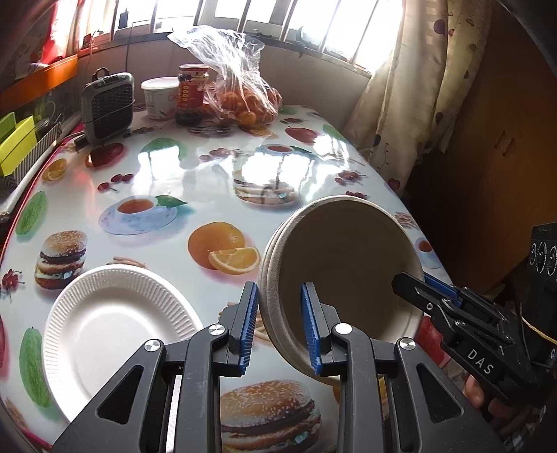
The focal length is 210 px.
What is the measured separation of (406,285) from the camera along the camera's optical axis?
0.136 meters

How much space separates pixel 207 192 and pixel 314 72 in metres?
0.620

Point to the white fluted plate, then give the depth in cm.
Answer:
(115, 327), 14.1 cm

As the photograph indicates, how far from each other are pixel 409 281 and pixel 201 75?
0.465 meters

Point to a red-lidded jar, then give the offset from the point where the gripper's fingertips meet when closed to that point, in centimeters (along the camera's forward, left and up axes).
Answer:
[190,94], offset (20.8, 17.5, 31.6)

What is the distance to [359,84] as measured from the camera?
0.634 metres

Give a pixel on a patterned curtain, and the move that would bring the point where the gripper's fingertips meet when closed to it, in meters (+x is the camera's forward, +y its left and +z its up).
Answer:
[411,87], offset (0.286, -0.388, 0.457)

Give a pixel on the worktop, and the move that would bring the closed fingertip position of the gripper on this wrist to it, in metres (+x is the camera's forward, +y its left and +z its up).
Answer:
[195,174], offset (0.165, 0.122, 0.123)

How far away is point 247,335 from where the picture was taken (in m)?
0.080

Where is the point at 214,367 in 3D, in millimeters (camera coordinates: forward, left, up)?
(64, 23, -48)

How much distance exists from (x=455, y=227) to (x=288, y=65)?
954 mm

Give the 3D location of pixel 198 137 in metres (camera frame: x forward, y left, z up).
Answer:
(0.365, 0.152, 0.186)

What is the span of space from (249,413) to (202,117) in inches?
20.52

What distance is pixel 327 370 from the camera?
66mm

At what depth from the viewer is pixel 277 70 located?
1.777 ft

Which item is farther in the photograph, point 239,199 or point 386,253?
point 239,199

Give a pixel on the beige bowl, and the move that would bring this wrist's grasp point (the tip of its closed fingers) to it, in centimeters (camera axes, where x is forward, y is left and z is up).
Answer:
(341, 265), offset (4.1, -5.4, 0.9)

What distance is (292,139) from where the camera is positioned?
17.74 inches

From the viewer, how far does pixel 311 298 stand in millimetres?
102

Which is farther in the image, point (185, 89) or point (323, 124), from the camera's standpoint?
point (323, 124)

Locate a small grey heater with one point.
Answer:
(108,104)

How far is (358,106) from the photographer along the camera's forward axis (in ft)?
2.190
